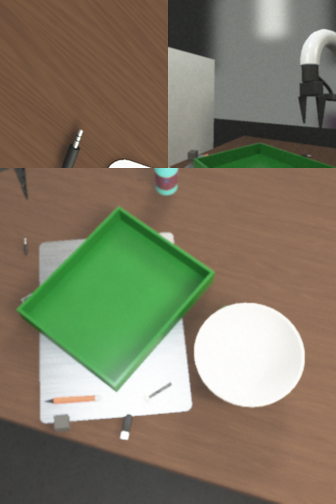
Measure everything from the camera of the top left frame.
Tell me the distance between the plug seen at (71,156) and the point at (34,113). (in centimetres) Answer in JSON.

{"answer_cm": 3.7}

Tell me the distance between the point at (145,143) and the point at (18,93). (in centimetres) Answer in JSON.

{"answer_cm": 9.3}

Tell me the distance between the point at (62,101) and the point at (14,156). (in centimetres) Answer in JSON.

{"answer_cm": 5.3}

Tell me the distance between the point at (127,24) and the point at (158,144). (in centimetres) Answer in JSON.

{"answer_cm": 8.6}

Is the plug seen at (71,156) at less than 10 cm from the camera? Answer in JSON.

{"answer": false}

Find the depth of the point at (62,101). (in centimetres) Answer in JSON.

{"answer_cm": 21.0}

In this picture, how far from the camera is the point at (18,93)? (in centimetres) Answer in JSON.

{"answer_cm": 20.6}

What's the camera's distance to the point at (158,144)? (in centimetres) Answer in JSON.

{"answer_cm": 22.5}

